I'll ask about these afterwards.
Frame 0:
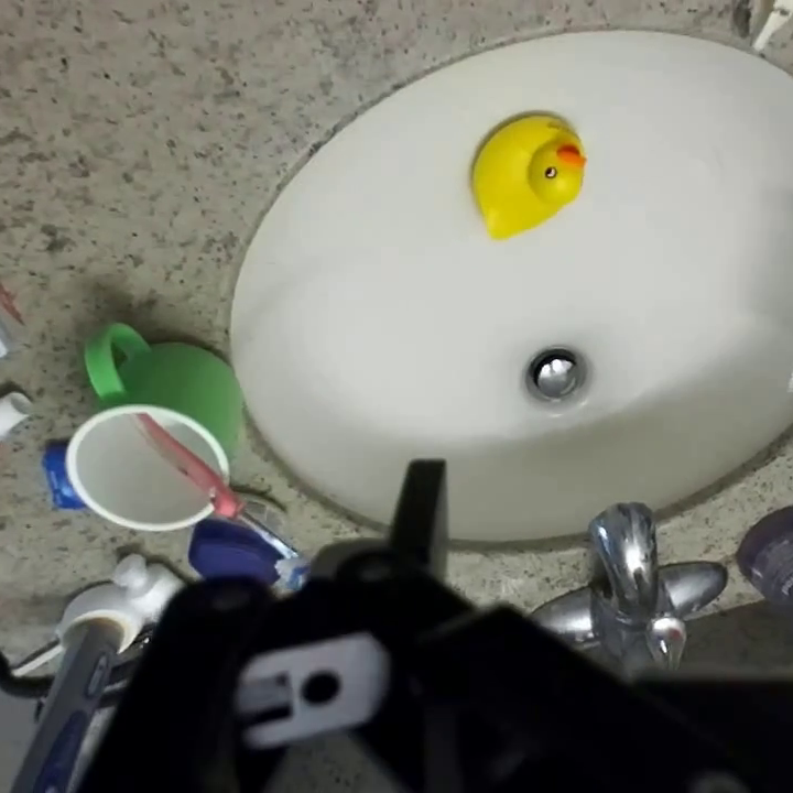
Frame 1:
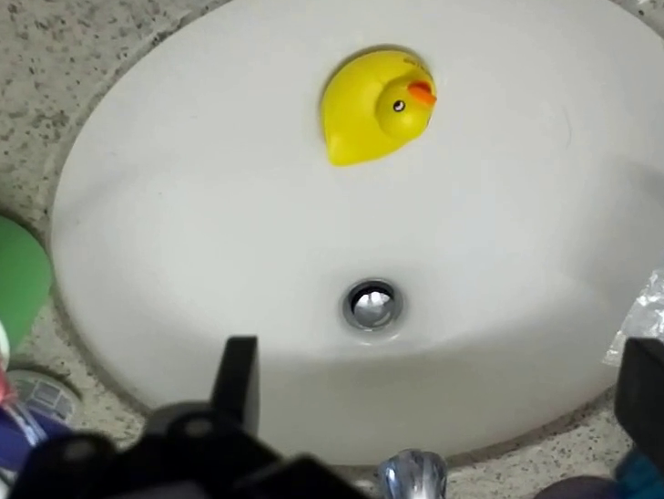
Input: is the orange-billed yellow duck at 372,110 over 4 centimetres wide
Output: Yep.
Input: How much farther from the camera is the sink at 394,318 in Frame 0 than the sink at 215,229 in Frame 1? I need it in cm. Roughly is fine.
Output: 9 centimetres.
